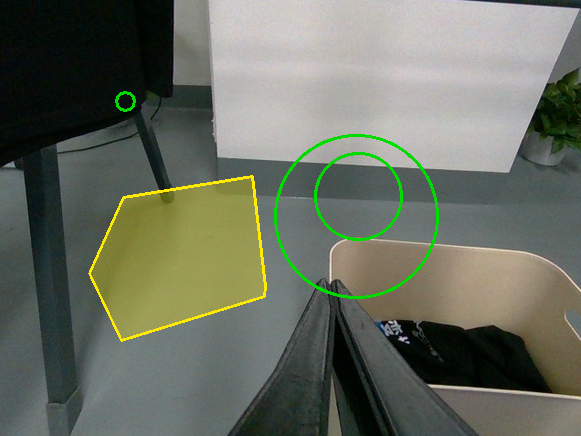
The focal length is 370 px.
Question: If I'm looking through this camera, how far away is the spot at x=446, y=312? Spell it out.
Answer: sixty-three centimetres

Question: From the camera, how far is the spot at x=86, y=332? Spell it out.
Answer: sixty-eight centimetres

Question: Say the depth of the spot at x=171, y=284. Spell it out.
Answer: eighty centimetres

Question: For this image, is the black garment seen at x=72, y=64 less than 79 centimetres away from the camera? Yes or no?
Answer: yes

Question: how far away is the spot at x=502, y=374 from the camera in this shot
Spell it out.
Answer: fifty-seven centimetres

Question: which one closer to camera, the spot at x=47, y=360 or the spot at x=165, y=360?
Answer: the spot at x=47, y=360

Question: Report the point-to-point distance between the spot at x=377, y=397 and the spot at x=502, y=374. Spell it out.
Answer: sixty-four centimetres

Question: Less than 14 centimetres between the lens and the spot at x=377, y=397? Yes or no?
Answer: yes

